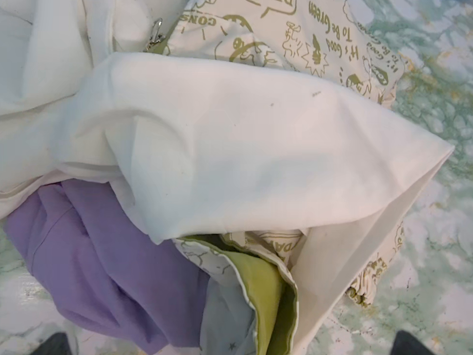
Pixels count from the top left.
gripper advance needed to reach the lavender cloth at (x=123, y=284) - 4.5 inches
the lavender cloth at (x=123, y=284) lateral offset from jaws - 2.8 inches left
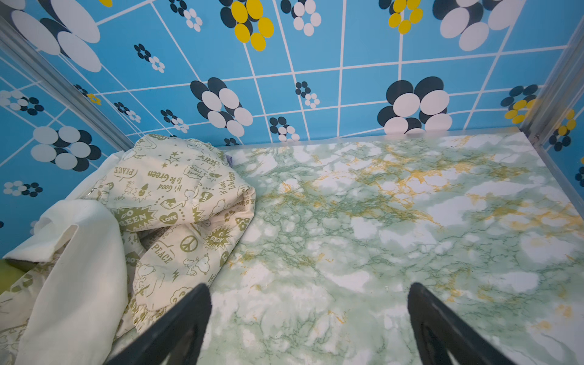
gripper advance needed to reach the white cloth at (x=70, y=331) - 4.5 inches
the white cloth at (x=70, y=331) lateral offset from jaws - 13.6 inches left
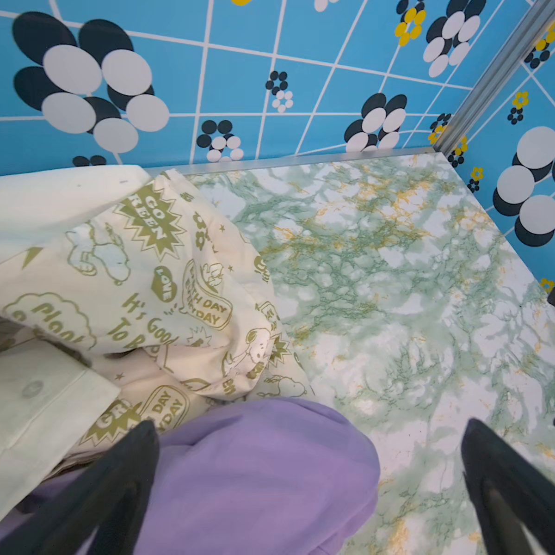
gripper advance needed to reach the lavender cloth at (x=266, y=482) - 3.4 inches
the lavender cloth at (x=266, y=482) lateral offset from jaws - 1.1 inches left
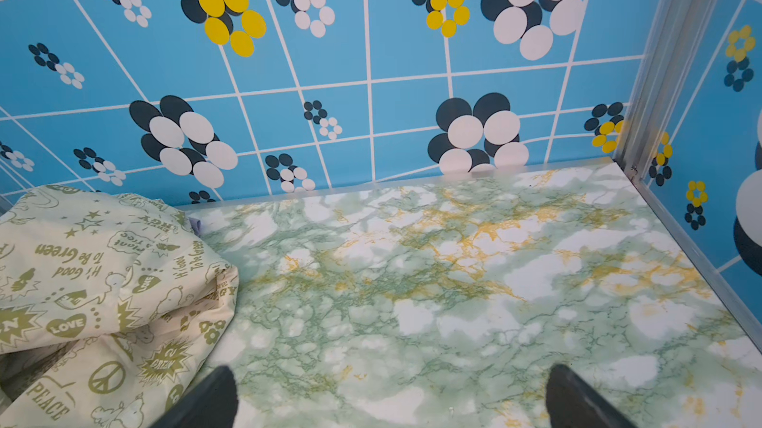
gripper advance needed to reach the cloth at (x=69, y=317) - 7.2 inches
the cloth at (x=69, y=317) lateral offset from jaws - 12.7 inches left
